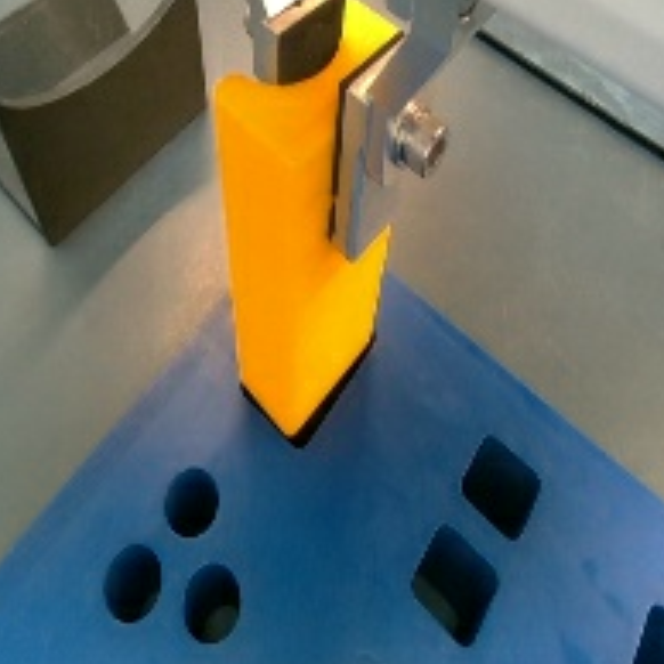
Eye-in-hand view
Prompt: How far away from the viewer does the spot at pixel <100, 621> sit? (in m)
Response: 0.165m

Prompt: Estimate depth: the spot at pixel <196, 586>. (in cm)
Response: 18.0cm

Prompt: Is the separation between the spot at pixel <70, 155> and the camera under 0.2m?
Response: no

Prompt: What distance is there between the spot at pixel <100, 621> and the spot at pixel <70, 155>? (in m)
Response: 0.181m

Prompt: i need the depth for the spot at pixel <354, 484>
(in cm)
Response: 19.2cm

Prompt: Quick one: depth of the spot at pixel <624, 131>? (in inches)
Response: 14.0in

